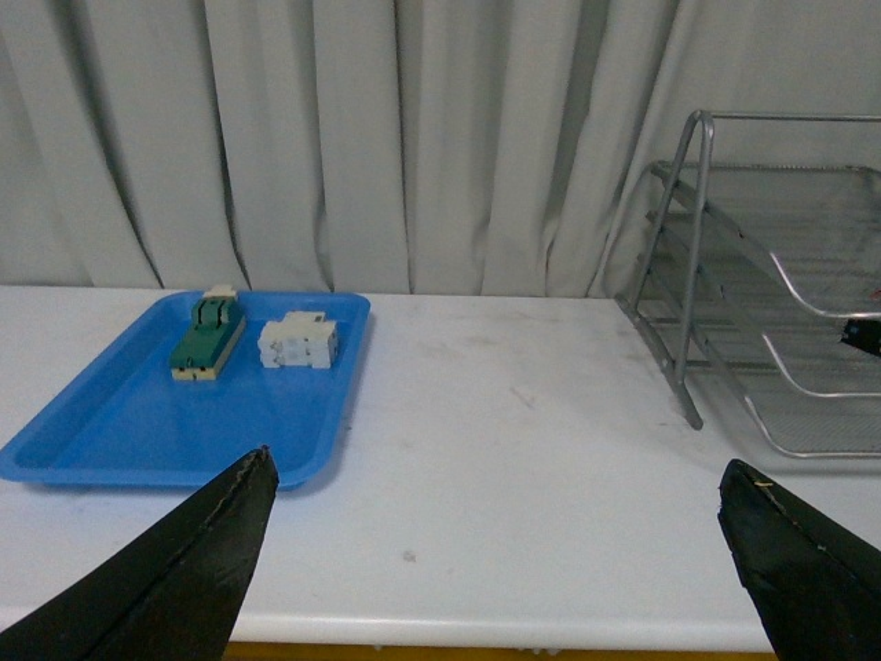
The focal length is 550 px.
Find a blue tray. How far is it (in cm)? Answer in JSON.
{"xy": [139, 428], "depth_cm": 50.9}
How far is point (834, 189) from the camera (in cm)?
64.9
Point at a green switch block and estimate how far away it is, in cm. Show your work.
Position in the image: (208, 338)
Endpoints: (189, 328), (233, 348)
Size in pixels = √((233 - 189)² + (348 - 328)²) = 48 px
Actual size ≈ 5.4 cm
Distance from the camera = focal length · actual size / size in pixels = 550 · 5.4 / 48 = 61.9 cm
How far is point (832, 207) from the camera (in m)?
0.66
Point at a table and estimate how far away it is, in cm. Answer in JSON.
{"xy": [523, 456], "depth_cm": 48.4}
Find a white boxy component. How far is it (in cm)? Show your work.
Position in the image: (299, 340)
Endpoints: (259, 340), (336, 340)
Size in pixels = 336 - 259 = 77 px
Actual size ≈ 8.2 cm
Distance from the camera = focal length · actual size / size in pixels = 550 · 8.2 / 77 = 58.6 cm
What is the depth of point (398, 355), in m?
0.62
